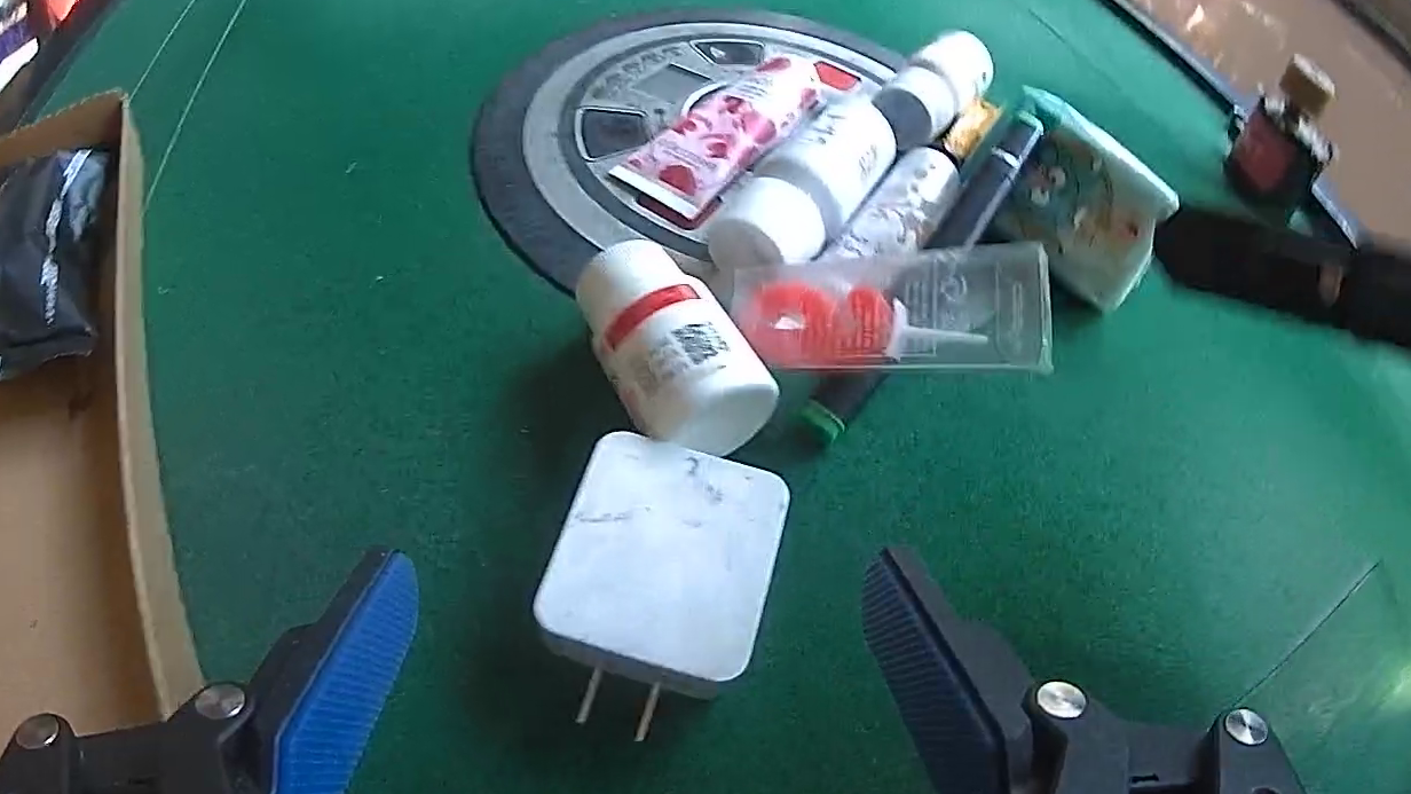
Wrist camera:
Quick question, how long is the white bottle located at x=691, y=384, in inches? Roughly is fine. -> Around 2 in long.
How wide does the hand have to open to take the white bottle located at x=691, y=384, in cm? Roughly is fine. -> The white bottle located at x=691, y=384: about 3 cm.
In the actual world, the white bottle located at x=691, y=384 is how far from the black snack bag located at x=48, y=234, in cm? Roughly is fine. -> I'd say 21 cm.
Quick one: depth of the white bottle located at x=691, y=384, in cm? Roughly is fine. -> Its depth is about 15 cm.
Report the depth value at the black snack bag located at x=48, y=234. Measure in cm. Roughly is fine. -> 17 cm, roughly.
